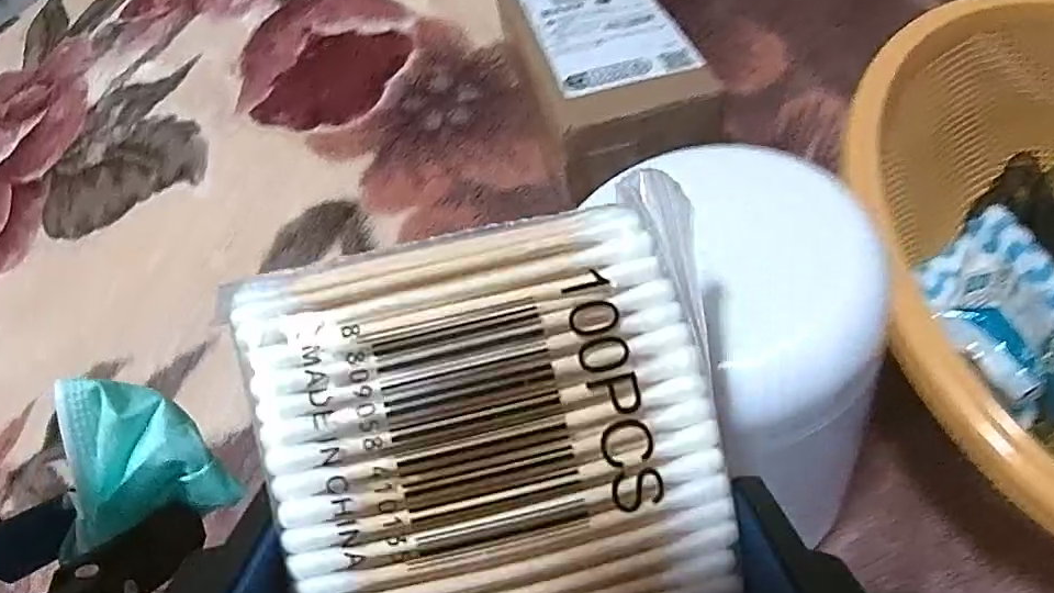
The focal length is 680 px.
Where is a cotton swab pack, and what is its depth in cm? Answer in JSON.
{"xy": [488, 418], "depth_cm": 10.0}
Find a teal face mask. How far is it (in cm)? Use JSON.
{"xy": [139, 458], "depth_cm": 16.3}
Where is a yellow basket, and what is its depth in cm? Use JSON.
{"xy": [908, 150], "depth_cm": 24.7}
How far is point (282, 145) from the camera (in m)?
0.471
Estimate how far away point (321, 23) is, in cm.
55.5
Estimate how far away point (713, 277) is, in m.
0.168
